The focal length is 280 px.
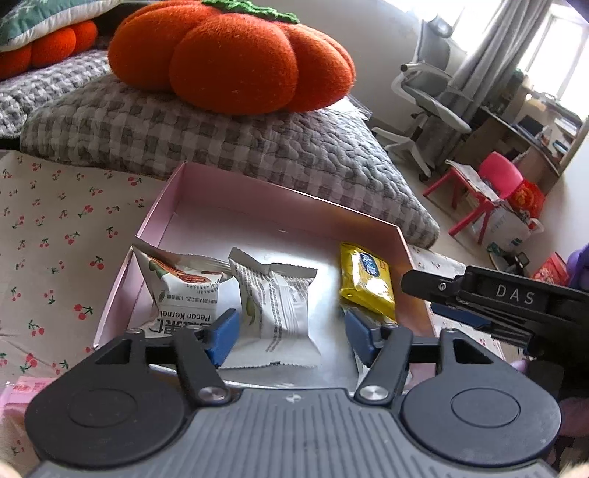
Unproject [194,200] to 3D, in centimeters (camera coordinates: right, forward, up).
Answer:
(-10.1, 26.9, 5.2)

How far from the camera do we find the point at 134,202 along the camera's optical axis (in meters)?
0.24

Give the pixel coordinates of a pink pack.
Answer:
(22, 396)

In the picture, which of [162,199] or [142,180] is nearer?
[162,199]

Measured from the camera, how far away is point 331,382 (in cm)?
19.7

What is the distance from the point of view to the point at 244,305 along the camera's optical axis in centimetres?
17.6

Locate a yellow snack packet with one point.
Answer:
(368, 279)

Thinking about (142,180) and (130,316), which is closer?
(130,316)

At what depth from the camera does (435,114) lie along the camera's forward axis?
1.30m

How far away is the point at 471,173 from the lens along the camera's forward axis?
1.26 metres

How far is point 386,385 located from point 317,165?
0.29 m

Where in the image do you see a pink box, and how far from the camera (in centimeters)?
(258, 191), 27.1 centimeters

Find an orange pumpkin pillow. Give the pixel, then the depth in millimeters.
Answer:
[228,55], 214 millimeters

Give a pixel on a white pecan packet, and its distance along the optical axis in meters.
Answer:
(183, 290), 0.150 meters

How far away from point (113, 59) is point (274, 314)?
339 millimetres

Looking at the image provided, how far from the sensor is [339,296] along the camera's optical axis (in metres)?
0.26

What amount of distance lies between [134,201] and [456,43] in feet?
7.82

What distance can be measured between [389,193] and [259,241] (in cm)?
19.7

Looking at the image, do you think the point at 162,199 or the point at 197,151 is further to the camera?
the point at 197,151

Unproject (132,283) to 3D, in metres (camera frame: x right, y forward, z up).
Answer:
(-0.111, 0.166, -0.023)

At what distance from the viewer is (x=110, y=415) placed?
4.3cm

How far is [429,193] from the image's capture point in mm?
1418

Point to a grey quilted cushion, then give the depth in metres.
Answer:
[221,139], 0.284 metres
